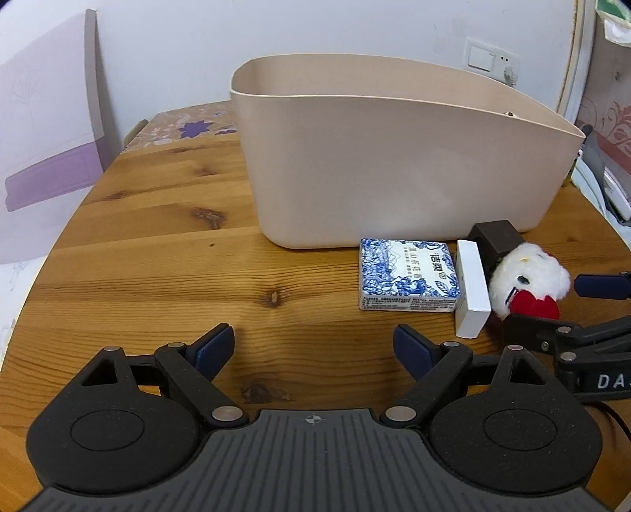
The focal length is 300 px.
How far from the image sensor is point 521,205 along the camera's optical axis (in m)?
0.196

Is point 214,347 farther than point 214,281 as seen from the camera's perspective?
No

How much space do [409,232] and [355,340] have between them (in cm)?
8.9

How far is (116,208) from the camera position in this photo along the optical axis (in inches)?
10.58

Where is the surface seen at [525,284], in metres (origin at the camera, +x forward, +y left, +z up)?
(0.140, -0.125, -0.016)

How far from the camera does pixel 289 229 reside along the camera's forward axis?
199 millimetres

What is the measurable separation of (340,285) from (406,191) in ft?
0.251

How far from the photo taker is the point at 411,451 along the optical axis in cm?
4.7

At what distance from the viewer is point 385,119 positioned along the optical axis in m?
0.135

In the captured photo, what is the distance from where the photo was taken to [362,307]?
0.599 feet

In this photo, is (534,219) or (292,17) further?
(292,17)

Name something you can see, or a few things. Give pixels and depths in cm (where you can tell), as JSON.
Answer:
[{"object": "slim white box", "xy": [471, 292], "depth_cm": 15.6}, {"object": "lilac board", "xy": [51, 130]}, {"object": "flowered cloth", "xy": [189, 130], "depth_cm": 41.4}, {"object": "dark brown box", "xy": [497, 236], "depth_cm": 19.0}, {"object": "blue-and-white box", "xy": [406, 276], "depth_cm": 17.6}]

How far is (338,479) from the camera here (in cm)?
4.2

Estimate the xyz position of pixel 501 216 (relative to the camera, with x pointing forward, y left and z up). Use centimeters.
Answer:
(20.4, -15.3, 3.4)

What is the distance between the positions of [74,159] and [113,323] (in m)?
0.501

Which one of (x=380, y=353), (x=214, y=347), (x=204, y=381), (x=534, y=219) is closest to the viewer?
(x=204, y=381)

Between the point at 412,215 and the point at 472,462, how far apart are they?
171 mm

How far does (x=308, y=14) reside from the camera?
16.47 inches
